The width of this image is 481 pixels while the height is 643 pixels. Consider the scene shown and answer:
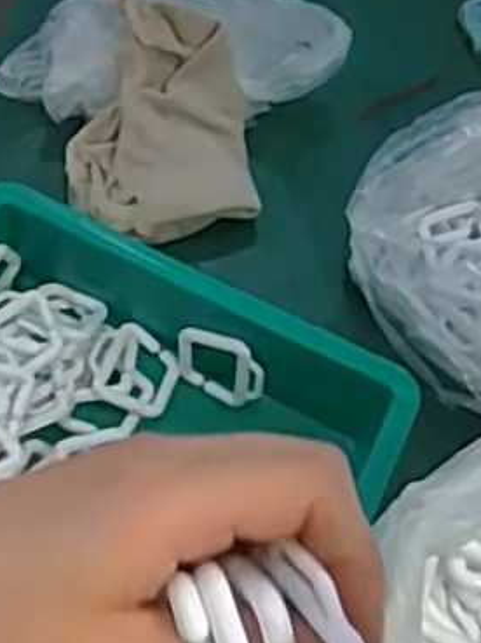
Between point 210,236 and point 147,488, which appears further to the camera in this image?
point 210,236

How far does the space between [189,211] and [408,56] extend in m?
0.239

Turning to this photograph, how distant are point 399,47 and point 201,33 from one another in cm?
17.2

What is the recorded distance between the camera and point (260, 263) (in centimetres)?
68.3

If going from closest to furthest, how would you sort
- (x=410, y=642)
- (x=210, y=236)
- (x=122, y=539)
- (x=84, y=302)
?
(x=122, y=539) → (x=410, y=642) → (x=84, y=302) → (x=210, y=236)

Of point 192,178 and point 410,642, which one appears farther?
point 192,178

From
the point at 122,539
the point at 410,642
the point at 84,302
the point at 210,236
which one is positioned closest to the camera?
the point at 122,539

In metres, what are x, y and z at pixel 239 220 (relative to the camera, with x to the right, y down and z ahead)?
(-0.001, -0.067, 0.684)

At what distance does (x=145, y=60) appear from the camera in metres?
0.702

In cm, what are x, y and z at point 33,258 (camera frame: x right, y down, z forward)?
(-12.2, -3.7, 61.0)

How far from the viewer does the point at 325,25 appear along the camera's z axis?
703 millimetres

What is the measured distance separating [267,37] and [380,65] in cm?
11.7

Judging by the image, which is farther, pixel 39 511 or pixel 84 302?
pixel 84 302

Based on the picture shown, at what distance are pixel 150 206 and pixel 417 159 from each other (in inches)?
6.51

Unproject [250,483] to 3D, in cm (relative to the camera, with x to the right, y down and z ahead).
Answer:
(0.2, 3.9, 26.1)

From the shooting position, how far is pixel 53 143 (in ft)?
2.321

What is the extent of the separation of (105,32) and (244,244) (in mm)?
177

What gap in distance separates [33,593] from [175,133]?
468mm

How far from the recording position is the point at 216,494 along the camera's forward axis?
26.0cm

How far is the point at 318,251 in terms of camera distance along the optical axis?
67.9cm

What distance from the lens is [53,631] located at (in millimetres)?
260

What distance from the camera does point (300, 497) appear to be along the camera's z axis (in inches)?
10.39

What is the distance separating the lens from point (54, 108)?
2.256ft
